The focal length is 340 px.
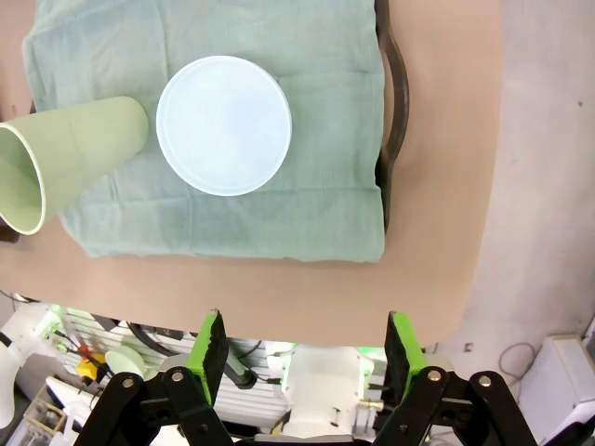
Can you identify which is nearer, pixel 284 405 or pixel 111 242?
pixel 111 242

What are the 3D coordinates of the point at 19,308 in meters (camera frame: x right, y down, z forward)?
(-0.781, 0.219, 0.696)

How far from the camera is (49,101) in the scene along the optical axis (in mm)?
302

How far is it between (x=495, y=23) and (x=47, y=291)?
0.76 metres

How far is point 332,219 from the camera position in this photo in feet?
1.04

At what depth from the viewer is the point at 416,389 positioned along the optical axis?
90 mm

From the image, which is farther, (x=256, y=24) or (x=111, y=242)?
(x=111, y=242)

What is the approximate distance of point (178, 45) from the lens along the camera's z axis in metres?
0.27

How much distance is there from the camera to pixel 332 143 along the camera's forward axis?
0.29 meters

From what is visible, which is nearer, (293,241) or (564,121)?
(293,241)

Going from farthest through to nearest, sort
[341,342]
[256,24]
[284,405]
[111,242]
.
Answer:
[284,405] > [341,342] > [111,242] > [256,24]

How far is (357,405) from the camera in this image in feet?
1.78

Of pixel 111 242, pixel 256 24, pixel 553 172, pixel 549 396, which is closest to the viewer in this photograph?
pixel 256 24

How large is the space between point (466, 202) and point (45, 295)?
697 millimetres

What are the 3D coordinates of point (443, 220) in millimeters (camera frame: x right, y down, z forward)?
(147, -10, 321)

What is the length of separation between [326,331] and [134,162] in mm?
307

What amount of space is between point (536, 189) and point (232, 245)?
1.30 m

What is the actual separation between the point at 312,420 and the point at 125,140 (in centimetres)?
46.1

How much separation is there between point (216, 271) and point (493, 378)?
0.35 metres

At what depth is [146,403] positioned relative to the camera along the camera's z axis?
8.8 cm

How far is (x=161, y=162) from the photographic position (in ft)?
1.08

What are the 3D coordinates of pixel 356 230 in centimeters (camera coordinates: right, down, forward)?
(5.5, 0.0, 31.5)

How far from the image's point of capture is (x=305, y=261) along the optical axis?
0.37m
